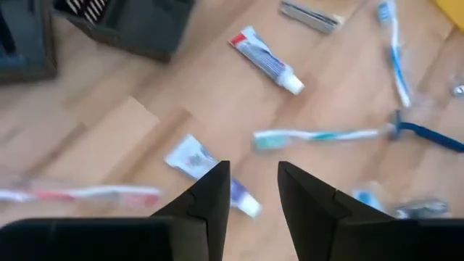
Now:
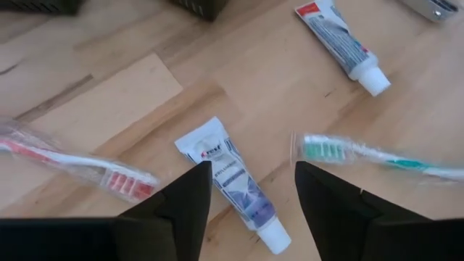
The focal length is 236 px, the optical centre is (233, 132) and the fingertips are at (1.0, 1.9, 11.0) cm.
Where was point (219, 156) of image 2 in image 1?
[199, 161]
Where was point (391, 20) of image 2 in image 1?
[297, 36]
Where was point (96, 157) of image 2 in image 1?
[106, 185]
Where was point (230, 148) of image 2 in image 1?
[205, 154]
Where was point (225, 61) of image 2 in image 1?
[185, 91]
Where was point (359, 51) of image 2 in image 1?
[279, 65]
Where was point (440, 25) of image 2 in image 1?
[330, 35]
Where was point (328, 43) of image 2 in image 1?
[256, 62]
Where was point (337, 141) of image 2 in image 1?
[277, 133]
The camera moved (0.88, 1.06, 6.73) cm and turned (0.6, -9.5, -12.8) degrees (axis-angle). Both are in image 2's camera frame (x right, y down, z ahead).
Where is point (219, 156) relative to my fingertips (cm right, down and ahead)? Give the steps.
In image 1: (199, 161)
Lens distortion: small
Corrected for the turn = (199, 161) rotated by (-0.6, 9.5, 12.8) degrees = (232, 159)
Disparity in x = 232 − 219 = 13 px
Pixels from centre = 232 − 233 = -1 px
Depth = (focal length × move right − pixels from centre × move ahead) / disparity = (236 × 0.88 − (-1) × 6.73) / 13 = (207.68 − (-6.73)) / 13 = 214.41 / 13 = 16.5 cm
Right of the camera = (x − centre x) × depth / focal length = (219 − 233) × 16.5 / 236 = -1.0 cm
Down from the camera = (y − centre y) × depth / focal length = (156 − 132) × 16.5 / 236 = 1.7 cm
Offset = (right, down, depth) − fingertips = (-1.0, 1.7, 16.5) − (1.0, 1.9, 11.0) = (-2.0, -0.2, 5.5) cm
Between the fingers? no
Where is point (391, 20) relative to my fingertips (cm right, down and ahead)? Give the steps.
In image 1: (297, 36)
Lens distortion: small
Corrected for the turn = (297, 36) rotated by (-0.6, 9.5, 12.8) degrees = (362, 54)
Disparity in y = 54 − 20 = 34 px
Pixels from centre = 54 − 132 = -78 px
Depth = (focal length × move down − pixels from centre × move ahead) / disparity = (236 × 1.06 − (-78) × 6.73) / 34 = (250.16 − (-524.94)) / 34 = 775.1 / 34 = 22.8 cm
Right of the camera ≈ 15.5 cm
Down from the camera ≈ -11.0 cm
Offset = (right, down, depth) − fingertips = (15.5, -11.0, 22.8) − (1.0, 1.9, 11.0) = (14.5, -12.9, 11.8) cm
Between the fingers? no
